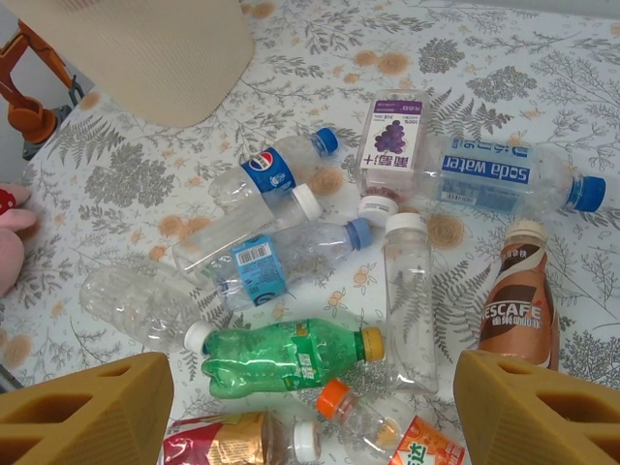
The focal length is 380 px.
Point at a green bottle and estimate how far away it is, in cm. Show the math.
Position in the image: (294, 356)
Opposite edges: (288, 322), (296, 389)
Size in pixels = √((296 − 288)² + (389 − 322)²) = 67 px
True size ≈ 5.7 cm
Depth = focal length × true size / size in pixels = 380 × 5.7 / 67 = 32.3 cm
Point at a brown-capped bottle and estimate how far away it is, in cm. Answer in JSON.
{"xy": [519, 328], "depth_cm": 28.8}
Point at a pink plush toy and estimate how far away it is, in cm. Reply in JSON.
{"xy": [14, 218], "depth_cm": 51.8}
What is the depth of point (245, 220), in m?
0.398
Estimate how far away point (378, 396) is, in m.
0.329
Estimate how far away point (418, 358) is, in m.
0.292
